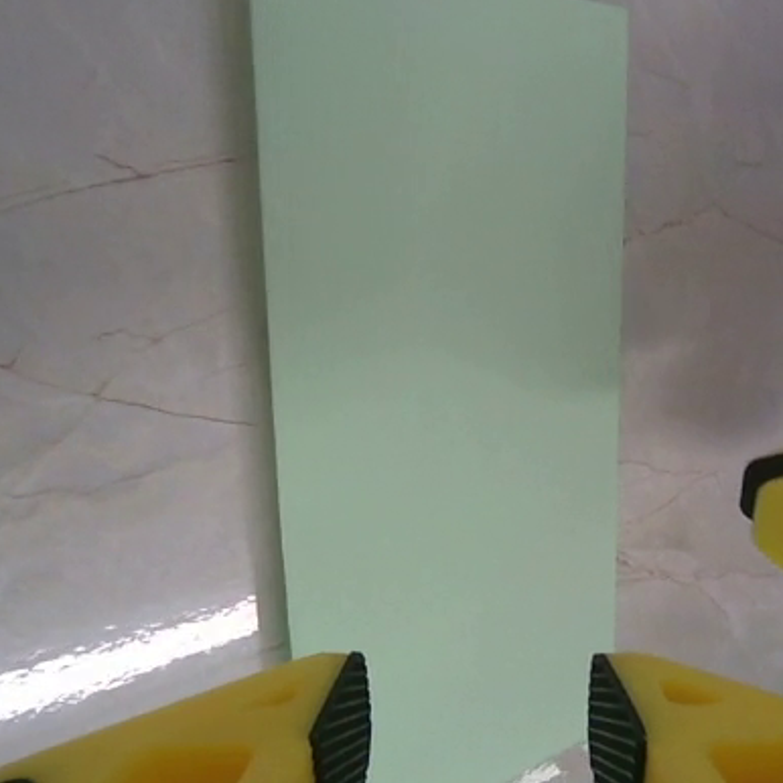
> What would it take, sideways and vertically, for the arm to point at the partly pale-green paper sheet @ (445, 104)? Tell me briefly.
Slide 0.2 inches left and 2.1 inches up.
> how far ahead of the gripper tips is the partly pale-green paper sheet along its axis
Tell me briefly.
About 4.7 inches along the axis.
